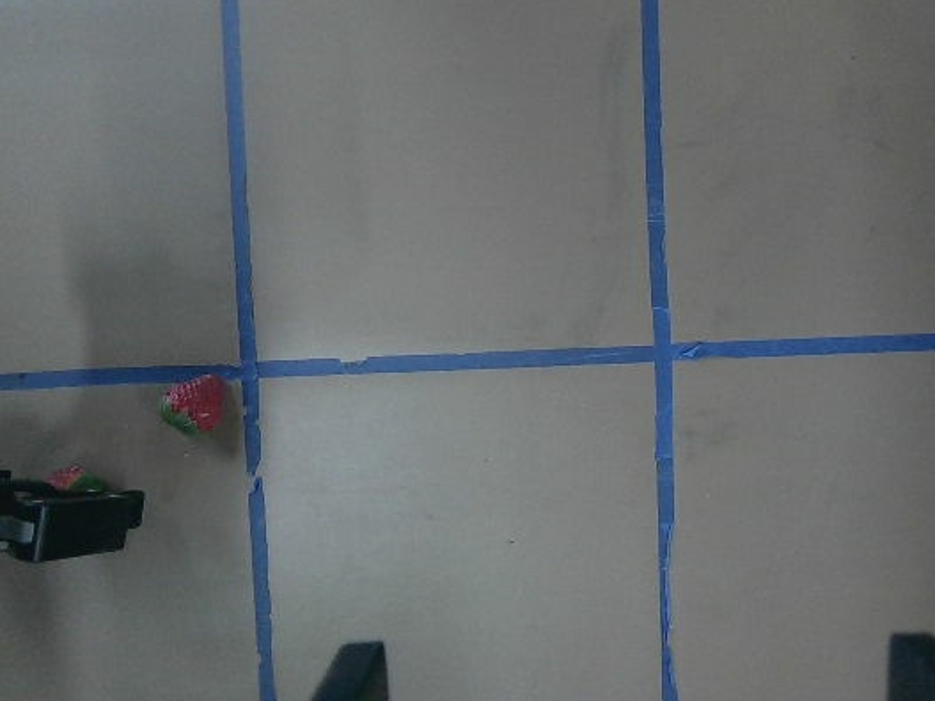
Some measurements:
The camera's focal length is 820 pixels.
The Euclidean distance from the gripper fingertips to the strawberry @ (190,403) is 15 inches.
